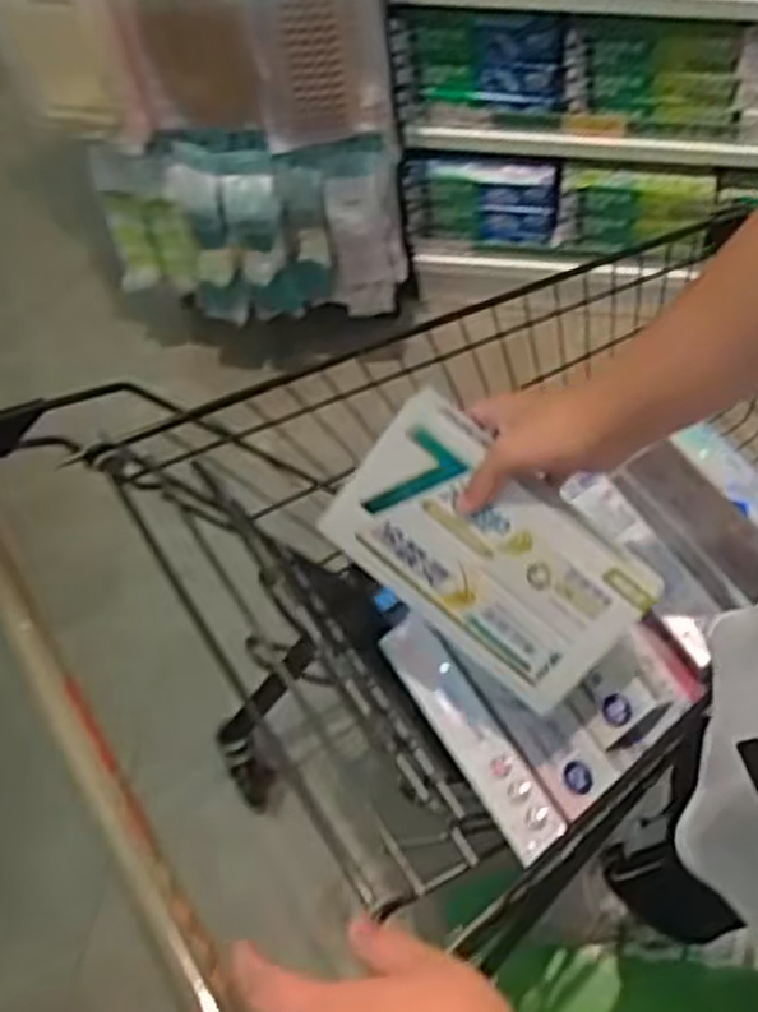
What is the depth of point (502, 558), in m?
0.686
